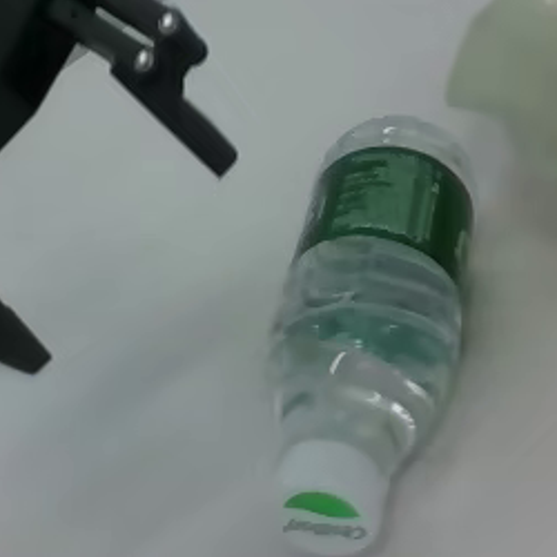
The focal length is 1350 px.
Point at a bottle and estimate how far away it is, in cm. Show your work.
Position in the image: (366, 341)
Edges: (278, 313), (457, 361)
Span in pixels = √((457 − 278)² + (361 − 313)²) = 185 px
Physical span ≈ 5.8 cm
Depth = focal length × physical span / span in pixels = 1350 × 5.8 / 185 = 42.3 cm
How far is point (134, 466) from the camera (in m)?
0.496
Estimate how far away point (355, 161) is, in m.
0.471
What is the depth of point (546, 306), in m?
0.458
